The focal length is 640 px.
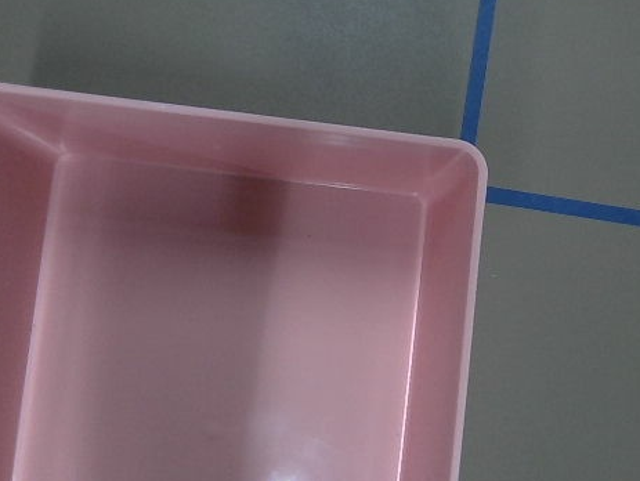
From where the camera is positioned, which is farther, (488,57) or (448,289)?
(488,57)

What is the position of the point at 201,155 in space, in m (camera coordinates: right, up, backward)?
(-0.065, 0.047, -0.360)

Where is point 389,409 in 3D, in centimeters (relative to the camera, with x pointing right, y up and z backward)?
(4.1, -10.1, -37.7)

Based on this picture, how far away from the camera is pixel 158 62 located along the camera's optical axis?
39.5cm

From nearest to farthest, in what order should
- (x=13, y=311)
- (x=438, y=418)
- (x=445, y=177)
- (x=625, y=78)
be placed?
(x=438, y=418) → (x=445, y=177) → (x=13, y=311) → (x=625, y=78)

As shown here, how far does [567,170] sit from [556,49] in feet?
0.253

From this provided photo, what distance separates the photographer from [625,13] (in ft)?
1.298

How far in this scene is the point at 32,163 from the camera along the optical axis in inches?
14.36

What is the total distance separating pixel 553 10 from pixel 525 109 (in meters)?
0.067

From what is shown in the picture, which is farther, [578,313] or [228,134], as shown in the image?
[578,313]

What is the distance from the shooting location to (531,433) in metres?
0.377

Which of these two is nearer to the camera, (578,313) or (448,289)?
(448,289)

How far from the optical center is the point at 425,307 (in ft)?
1.202

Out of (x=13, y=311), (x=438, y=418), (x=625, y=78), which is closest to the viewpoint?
(x=438, y=418)

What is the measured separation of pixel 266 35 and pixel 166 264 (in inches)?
5.95

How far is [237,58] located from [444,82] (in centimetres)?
12.7

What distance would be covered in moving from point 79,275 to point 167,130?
117mm

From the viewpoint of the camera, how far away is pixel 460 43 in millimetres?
395

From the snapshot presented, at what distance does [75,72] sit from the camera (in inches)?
15.54

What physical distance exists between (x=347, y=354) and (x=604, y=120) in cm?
21.7

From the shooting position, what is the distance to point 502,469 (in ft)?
1.233

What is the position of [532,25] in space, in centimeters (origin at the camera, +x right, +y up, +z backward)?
(13.3, 13.5, -39.5)

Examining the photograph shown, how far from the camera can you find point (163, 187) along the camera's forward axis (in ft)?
1.269
